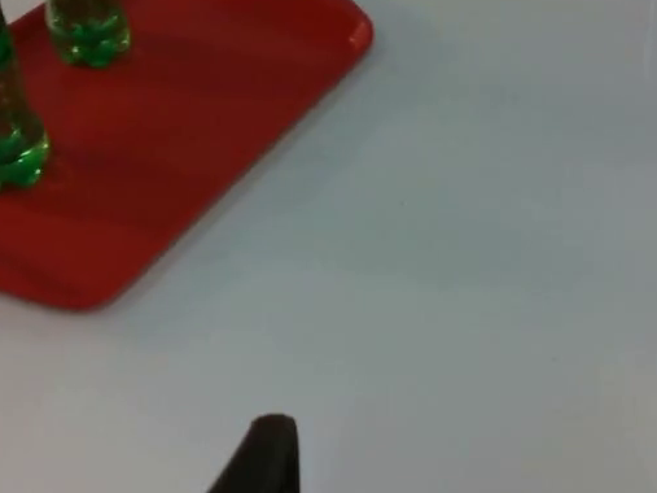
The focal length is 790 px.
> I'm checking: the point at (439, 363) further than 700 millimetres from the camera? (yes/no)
no
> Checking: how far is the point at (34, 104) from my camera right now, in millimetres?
604 millimetres
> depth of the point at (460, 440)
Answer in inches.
16.7 inches
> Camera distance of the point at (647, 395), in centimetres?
44.0 centimetres
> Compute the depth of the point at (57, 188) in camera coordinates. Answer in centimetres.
54.6 centimetres
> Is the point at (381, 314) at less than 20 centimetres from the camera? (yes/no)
no
